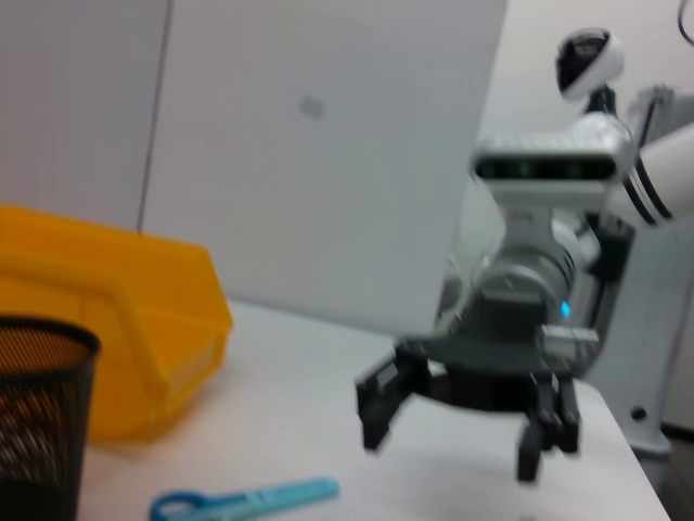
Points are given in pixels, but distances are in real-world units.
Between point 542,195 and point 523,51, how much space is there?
2167mm

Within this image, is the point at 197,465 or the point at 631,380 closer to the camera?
the point at 197,465

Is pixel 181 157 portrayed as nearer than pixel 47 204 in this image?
No

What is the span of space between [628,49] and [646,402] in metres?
1.24

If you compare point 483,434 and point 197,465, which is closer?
point 197,465

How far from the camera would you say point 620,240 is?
185.5 centimetres

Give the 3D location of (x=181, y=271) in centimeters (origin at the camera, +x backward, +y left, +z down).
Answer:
(-53.8, 12.8, 0.7)

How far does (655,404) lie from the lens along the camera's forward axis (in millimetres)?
1904

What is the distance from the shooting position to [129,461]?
42.7cm

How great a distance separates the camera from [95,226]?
544 millimetres

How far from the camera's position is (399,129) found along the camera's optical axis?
0.80 meters

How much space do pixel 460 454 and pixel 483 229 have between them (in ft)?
6.75

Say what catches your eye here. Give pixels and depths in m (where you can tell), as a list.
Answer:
- yellow bin (108,326): 0.418 m
- black mesh pen holder (38,423)
- blue-handled scissors (244,502): 0.390 m

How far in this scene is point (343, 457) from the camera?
19.12 inches

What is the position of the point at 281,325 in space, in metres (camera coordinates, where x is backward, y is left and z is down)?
(-0.784, 0.069, 0.073)

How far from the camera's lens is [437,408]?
0.61 meters

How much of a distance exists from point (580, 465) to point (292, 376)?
0.26m

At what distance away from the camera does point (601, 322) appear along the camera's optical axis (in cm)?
190.2
